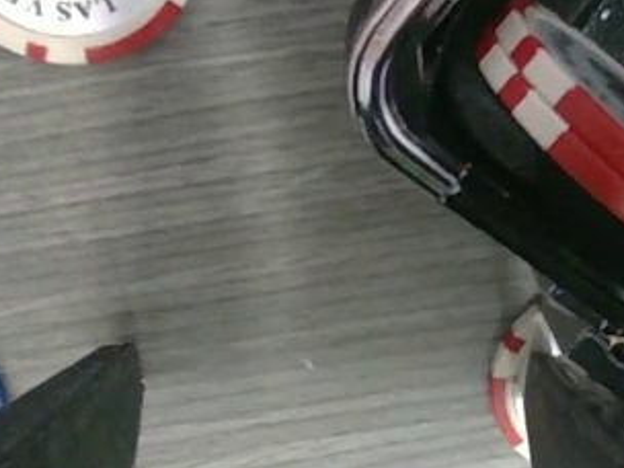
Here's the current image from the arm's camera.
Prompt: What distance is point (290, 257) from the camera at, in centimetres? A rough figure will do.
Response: approx. 14 cm

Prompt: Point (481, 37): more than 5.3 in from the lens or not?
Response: nope

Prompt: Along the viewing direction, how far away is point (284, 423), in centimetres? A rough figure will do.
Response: approx. 16 cm

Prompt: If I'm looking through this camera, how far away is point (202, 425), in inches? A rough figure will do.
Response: approx. 6 in

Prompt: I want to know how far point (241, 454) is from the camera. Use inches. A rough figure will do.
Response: approx. 6 in

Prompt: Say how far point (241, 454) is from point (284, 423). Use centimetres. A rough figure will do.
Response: approx. 1 cm

